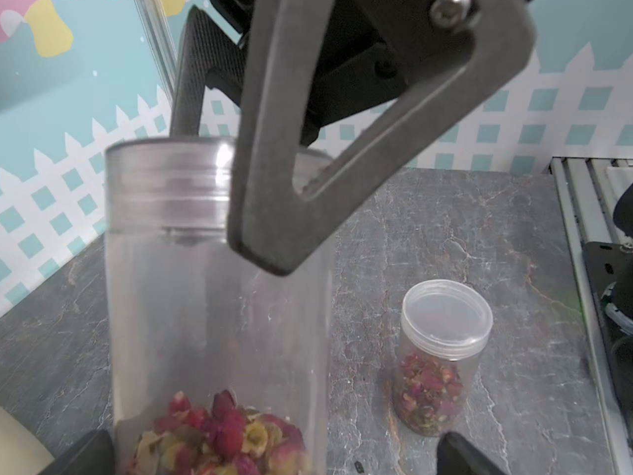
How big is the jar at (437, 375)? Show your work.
Real size: about 12.6 cm
Endpoints: (429, 436), (451, 281)
Apparent size = sqrt((451 - 429)^2 + (436 - 281)^2) = 157 px
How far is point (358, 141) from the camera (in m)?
0.069
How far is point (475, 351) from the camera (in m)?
0.212
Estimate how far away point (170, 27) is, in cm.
69.2
